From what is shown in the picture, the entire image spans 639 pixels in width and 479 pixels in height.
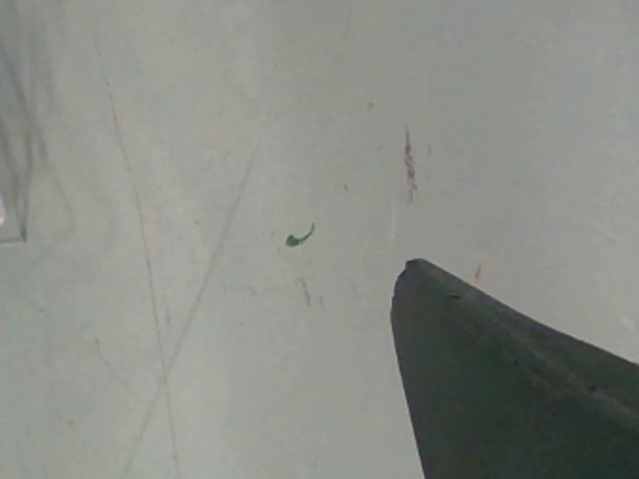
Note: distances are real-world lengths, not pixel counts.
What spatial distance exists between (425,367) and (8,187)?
11.13 inches

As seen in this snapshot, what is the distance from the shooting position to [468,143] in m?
0.27

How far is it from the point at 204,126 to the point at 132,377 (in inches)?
4.08

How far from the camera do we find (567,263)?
0.25 m

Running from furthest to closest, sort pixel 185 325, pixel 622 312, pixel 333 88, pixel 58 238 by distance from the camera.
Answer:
1. pixel 58 238
2. pixel 185 325
3. pixel 333 88
4. pixel 622 312

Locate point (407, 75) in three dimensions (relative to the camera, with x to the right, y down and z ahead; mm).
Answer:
(28, -54, 276)

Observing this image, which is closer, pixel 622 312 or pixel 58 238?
pixel 622 312

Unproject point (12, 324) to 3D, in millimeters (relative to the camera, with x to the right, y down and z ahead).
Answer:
(-140, 39, 359)

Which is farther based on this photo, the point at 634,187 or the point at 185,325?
the point at 185,325

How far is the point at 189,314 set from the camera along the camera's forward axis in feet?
1.02

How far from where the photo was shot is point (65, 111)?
35.1cm

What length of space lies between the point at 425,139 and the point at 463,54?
29 millimetres

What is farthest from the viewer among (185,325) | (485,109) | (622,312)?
(185,325)

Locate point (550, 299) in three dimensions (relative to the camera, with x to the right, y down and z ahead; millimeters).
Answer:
(64, 17, 252)

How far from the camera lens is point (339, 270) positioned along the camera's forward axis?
0.931ft

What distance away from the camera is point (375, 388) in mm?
275

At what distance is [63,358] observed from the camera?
342 millimetres

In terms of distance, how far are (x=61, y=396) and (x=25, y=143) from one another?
0.12 m

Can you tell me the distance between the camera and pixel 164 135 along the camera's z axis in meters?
0.32

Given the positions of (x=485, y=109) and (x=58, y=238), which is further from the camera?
(x=58, y=238)

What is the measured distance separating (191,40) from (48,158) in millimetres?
90

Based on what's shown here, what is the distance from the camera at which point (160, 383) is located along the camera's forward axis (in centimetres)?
31.7
